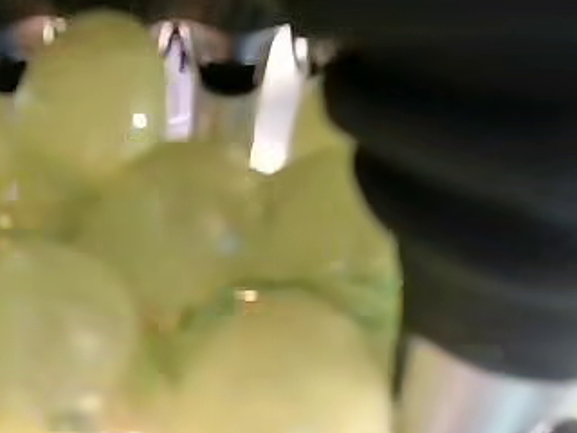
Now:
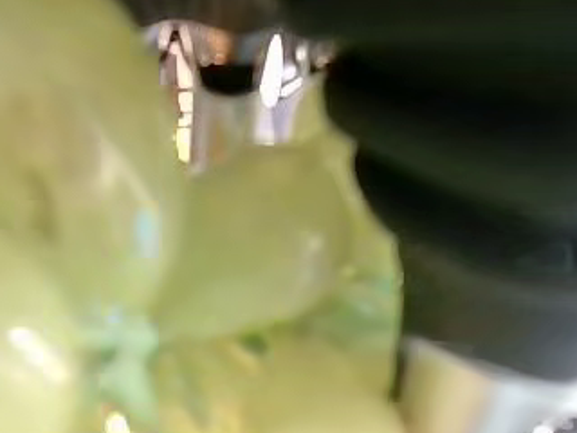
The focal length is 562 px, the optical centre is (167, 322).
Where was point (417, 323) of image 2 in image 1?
on the gripper
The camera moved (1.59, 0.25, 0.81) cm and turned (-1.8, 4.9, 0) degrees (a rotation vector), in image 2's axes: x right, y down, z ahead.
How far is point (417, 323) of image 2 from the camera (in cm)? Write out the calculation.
In image 1: it moves with the camera, so can't triangulate
Depth by eye ≈ 7.5 cm
